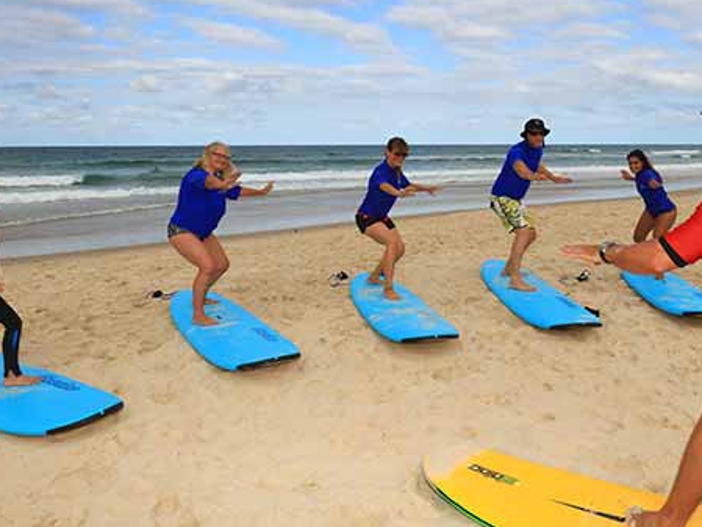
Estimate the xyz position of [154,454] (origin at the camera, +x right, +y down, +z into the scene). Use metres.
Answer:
(-1.44, 1.42, 4.77)

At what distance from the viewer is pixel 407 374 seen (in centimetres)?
606

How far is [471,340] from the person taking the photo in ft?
22.2

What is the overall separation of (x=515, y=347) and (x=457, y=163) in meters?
44.1

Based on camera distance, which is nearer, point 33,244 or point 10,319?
point 10,319

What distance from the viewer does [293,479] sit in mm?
4408

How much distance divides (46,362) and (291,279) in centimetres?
356

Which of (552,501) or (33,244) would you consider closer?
(552,501)

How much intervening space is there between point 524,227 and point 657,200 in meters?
2.01

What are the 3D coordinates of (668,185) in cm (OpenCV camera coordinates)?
(1452, -357, 2776)

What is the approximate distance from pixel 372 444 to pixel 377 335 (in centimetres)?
210

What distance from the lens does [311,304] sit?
25.9 ft

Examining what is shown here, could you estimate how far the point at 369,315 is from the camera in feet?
23.3

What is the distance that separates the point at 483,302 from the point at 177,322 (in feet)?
12.0

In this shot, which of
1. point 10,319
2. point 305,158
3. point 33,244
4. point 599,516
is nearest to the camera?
point 599,516

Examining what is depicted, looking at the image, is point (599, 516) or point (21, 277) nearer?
point (599, 516)

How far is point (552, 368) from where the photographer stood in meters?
6.14

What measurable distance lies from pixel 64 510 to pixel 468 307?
4.94 metres

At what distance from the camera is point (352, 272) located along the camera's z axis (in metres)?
9.73

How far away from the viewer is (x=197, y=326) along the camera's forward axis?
22.6ft

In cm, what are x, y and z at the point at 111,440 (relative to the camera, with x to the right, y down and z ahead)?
(-180, 135, 494)

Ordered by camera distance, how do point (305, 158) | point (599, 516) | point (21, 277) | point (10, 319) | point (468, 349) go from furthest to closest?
point (305, 158) > point (21, 277) > point (468, 349) > point (10, 319) > point (599, 516)

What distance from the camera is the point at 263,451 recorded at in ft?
15.8
